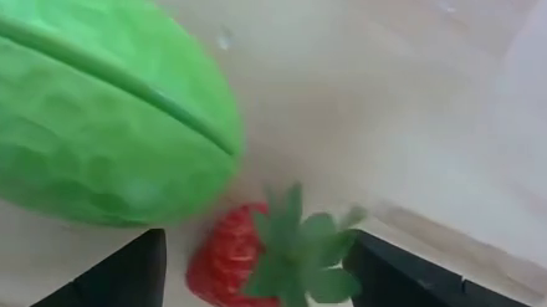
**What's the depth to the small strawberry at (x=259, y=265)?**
4.5 inches

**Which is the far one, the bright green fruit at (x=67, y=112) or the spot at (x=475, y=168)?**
the spot at (x=475, y=168)

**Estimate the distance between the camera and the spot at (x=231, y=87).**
4.5 inches

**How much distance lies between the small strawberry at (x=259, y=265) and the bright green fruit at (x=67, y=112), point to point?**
2.8 inches

